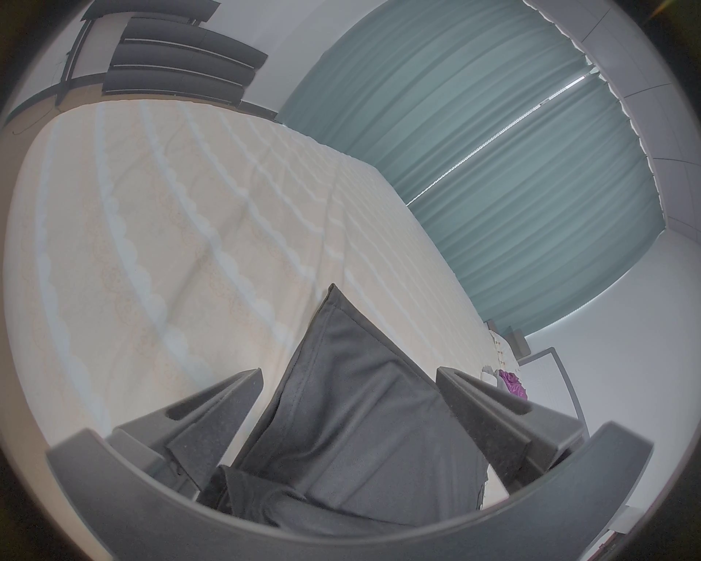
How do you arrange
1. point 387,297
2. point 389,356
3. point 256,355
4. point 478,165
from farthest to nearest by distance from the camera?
point 478,165 → point 387,297 → point 389,356 → point 256,355

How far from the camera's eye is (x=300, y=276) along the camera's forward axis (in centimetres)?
22.2

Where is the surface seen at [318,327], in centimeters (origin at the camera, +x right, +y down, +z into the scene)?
(-3.3, 4.9, 19.4)

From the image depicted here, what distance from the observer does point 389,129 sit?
1.242 m

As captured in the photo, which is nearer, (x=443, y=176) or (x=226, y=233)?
(x=226, y=233)

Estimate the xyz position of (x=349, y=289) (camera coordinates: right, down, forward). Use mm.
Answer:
(-2, 12, 278)

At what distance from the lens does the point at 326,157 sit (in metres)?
0.540

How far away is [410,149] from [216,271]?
1596 millimetres

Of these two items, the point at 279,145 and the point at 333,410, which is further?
the point at 279,145

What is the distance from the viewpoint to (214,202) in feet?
0.591

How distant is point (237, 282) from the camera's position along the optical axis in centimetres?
16.2

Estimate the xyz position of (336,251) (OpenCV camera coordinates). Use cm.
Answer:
(-2.2, -4.7, 29.9)

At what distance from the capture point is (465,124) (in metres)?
1.009

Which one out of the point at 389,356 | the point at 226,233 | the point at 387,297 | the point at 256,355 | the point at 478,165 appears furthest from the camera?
the point at 478,165

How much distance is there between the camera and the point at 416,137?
1.194 metres

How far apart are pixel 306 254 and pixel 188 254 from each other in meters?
0.141

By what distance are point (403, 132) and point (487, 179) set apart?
0.734 m

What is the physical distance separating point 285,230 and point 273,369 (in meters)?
0.175

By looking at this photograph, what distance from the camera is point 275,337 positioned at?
164 millimetres

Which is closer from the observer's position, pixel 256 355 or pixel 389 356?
pixel 256 355

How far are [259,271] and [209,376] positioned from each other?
11.0 cm

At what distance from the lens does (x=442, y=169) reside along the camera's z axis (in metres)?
1.214

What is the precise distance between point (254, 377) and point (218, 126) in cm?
41.1
